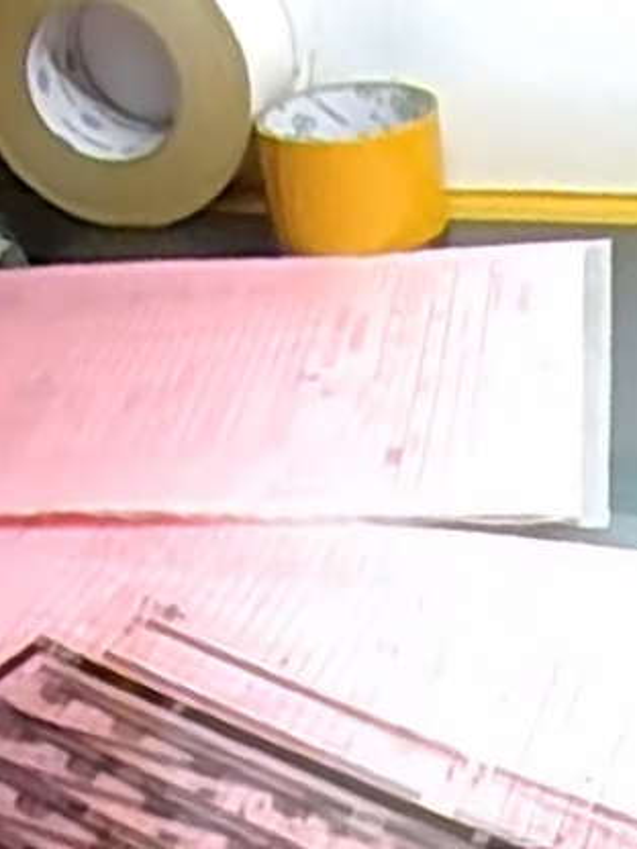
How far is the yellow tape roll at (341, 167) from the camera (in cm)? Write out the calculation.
Edge pixels: (260, 167), (444, 167)
True size: about 8.3 cm
Size in the image = 444 - 260 = 184 px
Focal length: about 1600 px
Distance = focal length * true size / size in the image = 1600 * 8.3 / 184 = 72.2 cm
